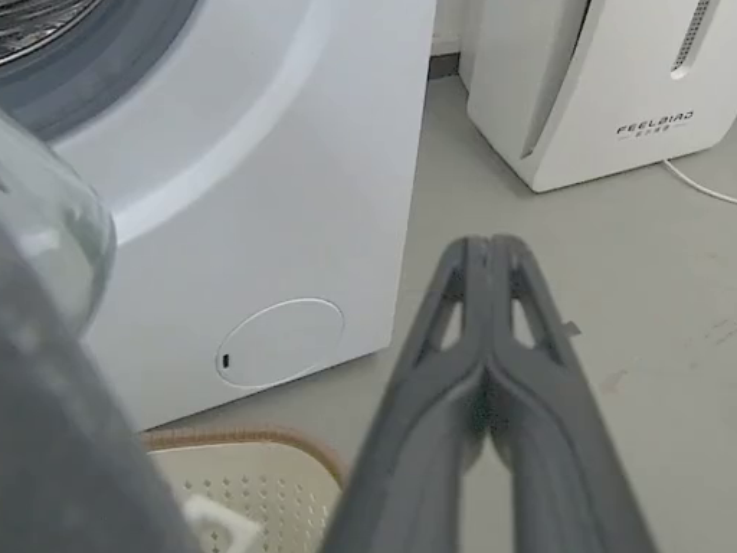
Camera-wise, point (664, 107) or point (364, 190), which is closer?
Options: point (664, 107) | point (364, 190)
point (364, 190)
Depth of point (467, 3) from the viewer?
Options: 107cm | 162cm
107cm
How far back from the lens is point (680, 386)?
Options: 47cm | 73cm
73cm
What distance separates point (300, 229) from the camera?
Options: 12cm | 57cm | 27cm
57cm
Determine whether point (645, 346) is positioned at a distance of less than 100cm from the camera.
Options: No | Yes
Yes
